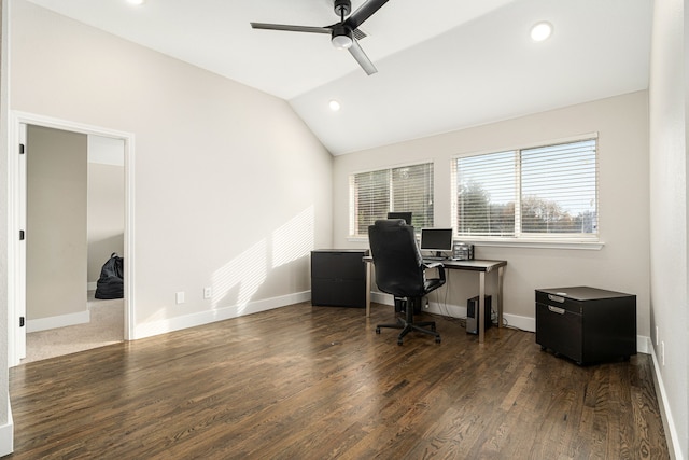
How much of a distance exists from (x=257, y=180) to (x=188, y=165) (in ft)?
3.01

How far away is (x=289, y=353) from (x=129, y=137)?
2.61m

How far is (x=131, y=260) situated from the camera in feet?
10.7

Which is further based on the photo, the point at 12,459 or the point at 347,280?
the point at 347,280

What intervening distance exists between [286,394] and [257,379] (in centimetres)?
34

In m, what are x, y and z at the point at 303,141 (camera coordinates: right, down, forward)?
(-0.63, -1.34, 5.03)

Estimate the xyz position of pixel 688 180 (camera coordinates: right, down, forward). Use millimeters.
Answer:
(1177, -169, 1130)

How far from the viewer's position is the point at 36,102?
107 inches

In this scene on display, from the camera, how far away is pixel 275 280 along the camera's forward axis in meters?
4.63

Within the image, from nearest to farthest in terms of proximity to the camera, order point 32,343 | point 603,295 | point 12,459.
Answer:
1. point 12,459
2. point 603,295
3. point 32,343

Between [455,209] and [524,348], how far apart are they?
1784 mm

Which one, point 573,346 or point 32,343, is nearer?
point 573,346

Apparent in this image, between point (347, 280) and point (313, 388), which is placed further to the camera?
point (347, 280)

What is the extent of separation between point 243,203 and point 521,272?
3387mm

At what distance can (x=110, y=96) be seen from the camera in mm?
3137

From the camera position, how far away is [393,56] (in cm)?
350

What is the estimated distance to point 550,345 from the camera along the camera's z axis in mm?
2855

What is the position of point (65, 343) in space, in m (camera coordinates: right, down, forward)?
(-2.71, 1.10, 3.21)

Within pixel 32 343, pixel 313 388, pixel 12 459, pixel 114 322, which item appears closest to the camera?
pixel 12 459

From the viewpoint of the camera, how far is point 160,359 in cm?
281

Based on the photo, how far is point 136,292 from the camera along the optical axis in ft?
10.8

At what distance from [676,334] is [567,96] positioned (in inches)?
102

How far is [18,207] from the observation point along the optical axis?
108 inches
